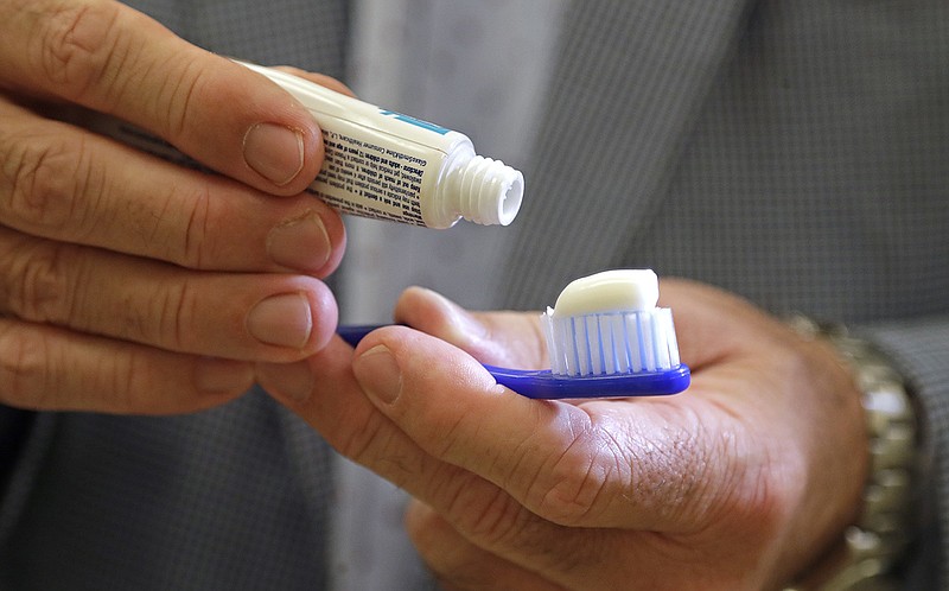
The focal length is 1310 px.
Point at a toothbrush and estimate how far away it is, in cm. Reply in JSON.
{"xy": [597, 343], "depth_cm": 28.5}
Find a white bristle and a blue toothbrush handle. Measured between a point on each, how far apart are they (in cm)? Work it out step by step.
White bristle: at (611, 342), depth ≈ 28.4 cm
Blue toothbrush handle: at (567, 385), depth ≈ 28.6 cm
Difference across the image ≈ 1.3 cm
Depth difference = 28.6 − 28.4 = 0.2 cm
Total distance = √(difference across the image² + depth difference²) = √(1.3² + 0.2²) = 1.3 cm
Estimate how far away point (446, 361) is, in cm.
29.3
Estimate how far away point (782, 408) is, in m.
0.360
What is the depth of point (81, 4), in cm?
31.4
